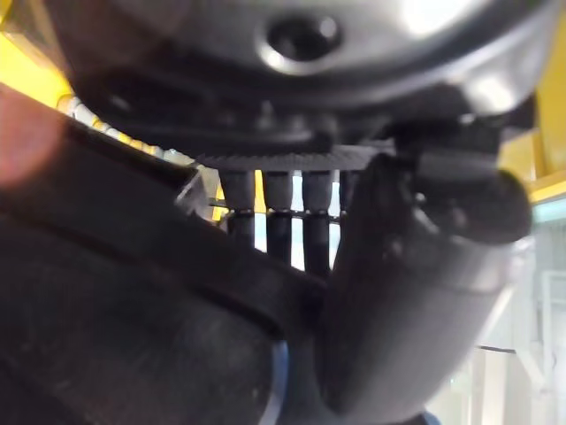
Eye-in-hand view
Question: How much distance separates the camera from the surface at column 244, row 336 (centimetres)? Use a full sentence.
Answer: The range from the camera to the surface at column 244, row 336 is 7.9 cm.

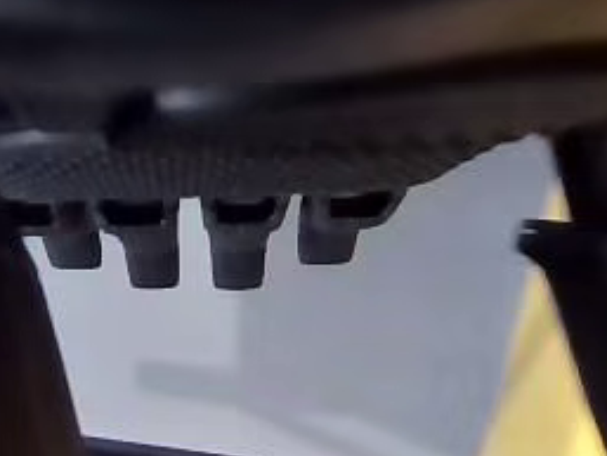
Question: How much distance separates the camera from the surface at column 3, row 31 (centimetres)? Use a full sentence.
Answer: The range from the camera to the surface at column 3, row 31 is 5.2 cm.

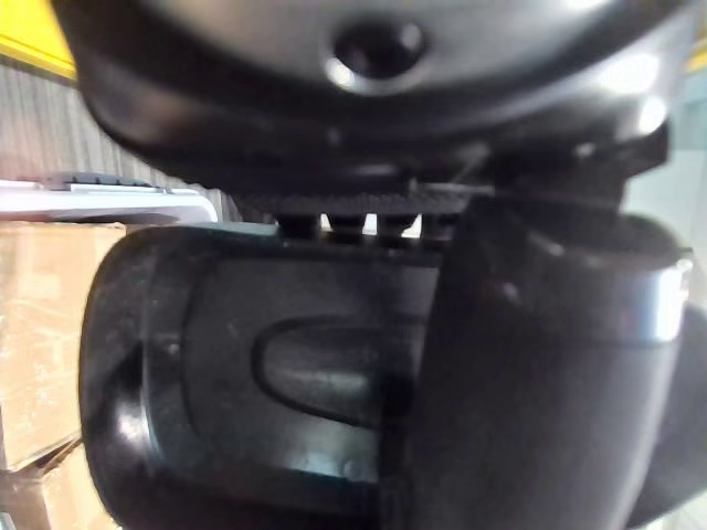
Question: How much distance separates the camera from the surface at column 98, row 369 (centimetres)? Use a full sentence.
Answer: The range from the camera to the surface at column 98, row 369 is 11.1 cm.

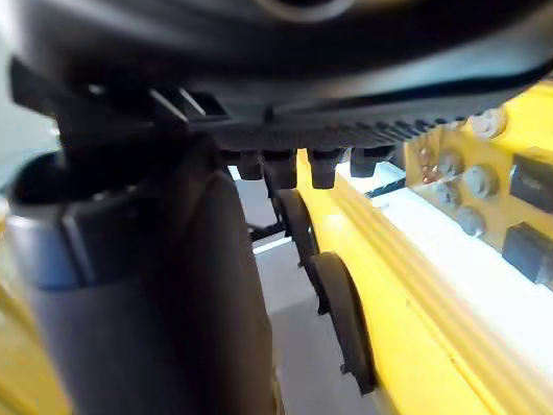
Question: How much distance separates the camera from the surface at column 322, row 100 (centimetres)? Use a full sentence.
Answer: The range from the camera to the surface at column 322, row 100 is 6.2 cm.

